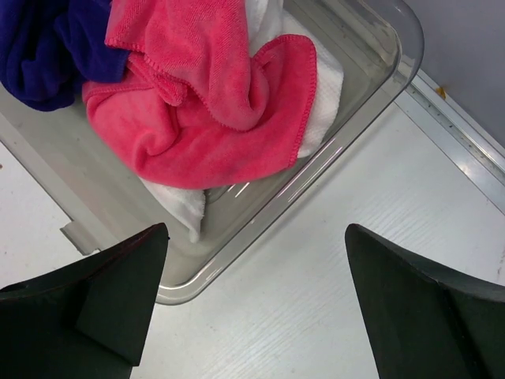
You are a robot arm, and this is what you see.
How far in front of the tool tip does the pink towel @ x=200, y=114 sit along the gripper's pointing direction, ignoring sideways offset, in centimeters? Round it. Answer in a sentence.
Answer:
Only counting the approach direction, the pink towel @ x=200, y=114 is forward of the fingertip plane by 16 cm.
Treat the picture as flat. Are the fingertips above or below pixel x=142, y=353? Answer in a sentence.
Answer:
In the picture, the fingertips are above pixel x=142, y=353.
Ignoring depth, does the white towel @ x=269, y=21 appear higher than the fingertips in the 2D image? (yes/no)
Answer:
Yes.
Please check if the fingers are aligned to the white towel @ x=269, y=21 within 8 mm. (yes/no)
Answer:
No
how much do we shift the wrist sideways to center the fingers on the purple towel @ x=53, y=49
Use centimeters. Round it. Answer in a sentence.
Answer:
The sideways correction needed to align the end effector with the purple towel @ x=53, y=49 is 19 cm left.
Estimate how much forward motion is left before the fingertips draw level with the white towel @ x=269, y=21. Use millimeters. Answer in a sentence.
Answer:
Projected onto the approach axis, the distance from the fingertips to the white towel @ x=269, y=21 comes to 200 mm.
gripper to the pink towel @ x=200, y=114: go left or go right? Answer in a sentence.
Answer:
Horizontally, the pink towel @ x=200, y=114 is offset from the gripper to the left.
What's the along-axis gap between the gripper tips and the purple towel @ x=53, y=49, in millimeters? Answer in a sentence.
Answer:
Ignoring sideways offset, the purple towel @ x=53, y=49 is ahead of the fingertips along the gripper's pointing direction by 198 mm.
